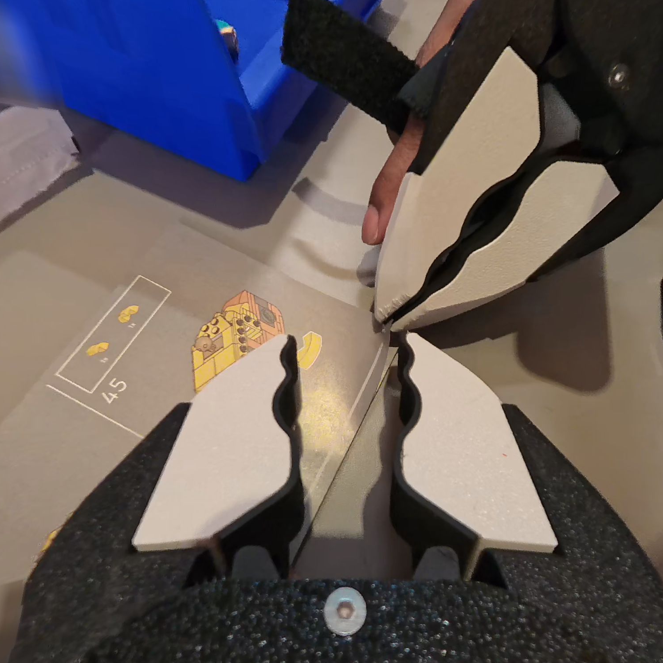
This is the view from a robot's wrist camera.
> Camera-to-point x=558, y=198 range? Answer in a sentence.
Its depth is about 125 millimetres.
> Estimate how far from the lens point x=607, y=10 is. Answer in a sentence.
It's about 104 millimetres away.
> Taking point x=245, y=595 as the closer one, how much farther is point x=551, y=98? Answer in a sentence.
Point x=551, y=98 is farther by 79 millimetres.
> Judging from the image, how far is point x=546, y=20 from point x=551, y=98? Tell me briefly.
Looks like 25 millimetres.
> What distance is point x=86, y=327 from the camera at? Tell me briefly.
Close to 165 millimetres.
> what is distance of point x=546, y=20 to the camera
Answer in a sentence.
It's roughly 107 millimetres from the lens.
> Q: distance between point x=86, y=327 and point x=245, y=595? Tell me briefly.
156 millimetres
